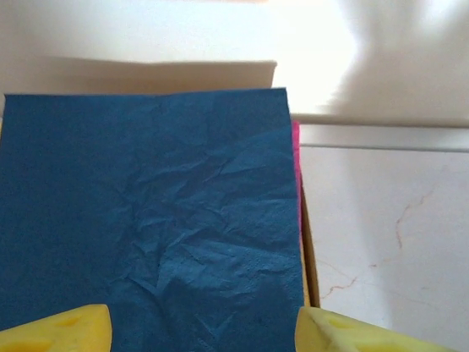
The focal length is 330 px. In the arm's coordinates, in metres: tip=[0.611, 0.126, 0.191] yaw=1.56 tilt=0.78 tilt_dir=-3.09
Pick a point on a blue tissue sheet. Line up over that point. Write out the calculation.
Blue tissue sheet: pixel (149, 206)
Where the gripper would land: (214, 316)
Error right in the picture ≈ -0.042 m
Error up in the picture ≈ 0.066 m
Picture right, in the arm's axes = (cos(yaw), sin(yaw)) = (cos(1.56), sin(1.56)) = (0.011, 1.000)
Picture up, in the arm's axes = (-sin(yaw), cos(yaw)) = (-1.000, 0.011)
Move = error right × picture right + error up × picture up = -0.042 × (0.011, 1.000) + 0.066 × (-1.000, 0.011) = (-0.066, -0.041) m
Target = tip + move = (0.611, 0.126) + (-0.066, -0.041) = (0.545, 0.085) m
Length of the move = √((-0.066)² + (-0.041)²) = 0.078 m
Lined up already (within 0.02 m)? 0.078 ≥ 0.02, so no
